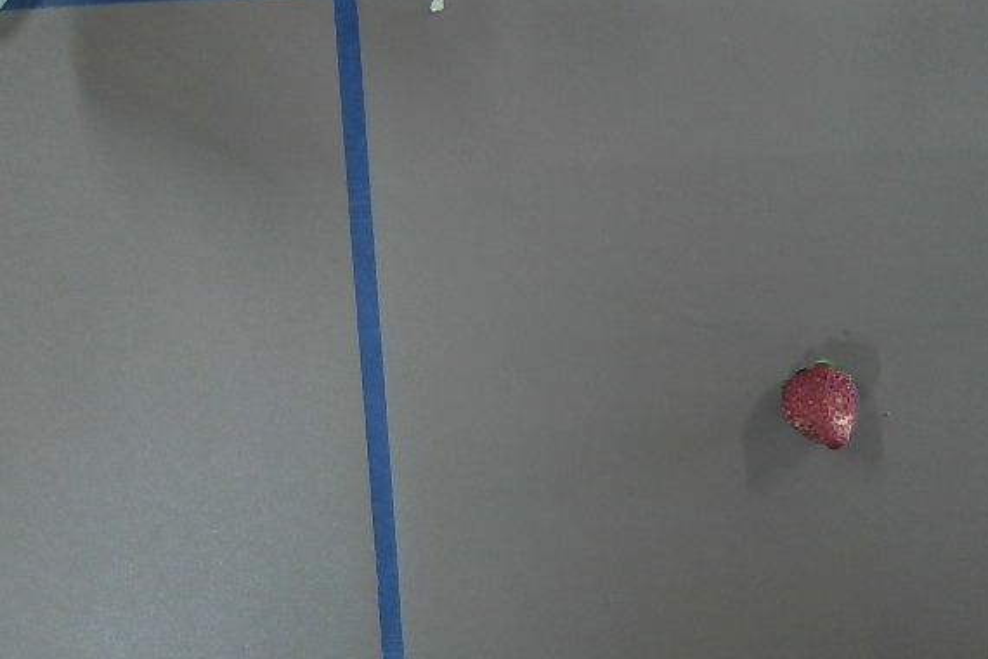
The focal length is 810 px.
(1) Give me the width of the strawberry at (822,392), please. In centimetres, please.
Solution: about 3.1 cm
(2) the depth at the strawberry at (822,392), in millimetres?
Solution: about 324 mm
